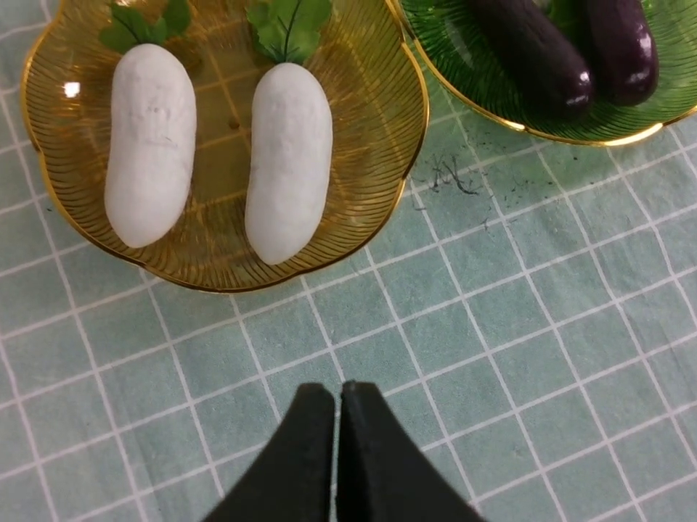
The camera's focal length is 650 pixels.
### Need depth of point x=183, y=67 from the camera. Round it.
41 centimetres

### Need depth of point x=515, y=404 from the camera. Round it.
42 centimetres

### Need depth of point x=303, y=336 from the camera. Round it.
42 centimetres

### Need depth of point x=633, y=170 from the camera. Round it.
47 centimetres

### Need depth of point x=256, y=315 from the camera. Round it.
42 centimetres

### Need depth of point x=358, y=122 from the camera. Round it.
45 centimetres

